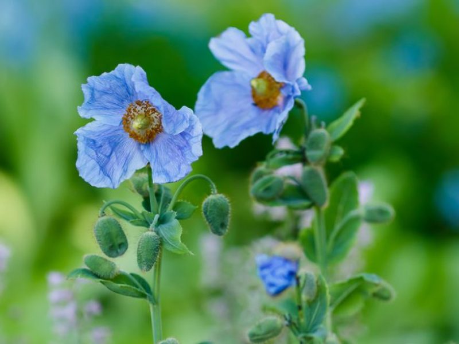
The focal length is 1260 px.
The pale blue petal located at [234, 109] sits 825 millimeters from the camera.
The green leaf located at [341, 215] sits 878 millimeters from the camera.
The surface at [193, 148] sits 711 millimeters from the camera.
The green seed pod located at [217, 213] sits 748 millimeters from the camera.
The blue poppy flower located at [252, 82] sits 819 millimeters from the camera.
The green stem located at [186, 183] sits 742 millimeters from the camera.
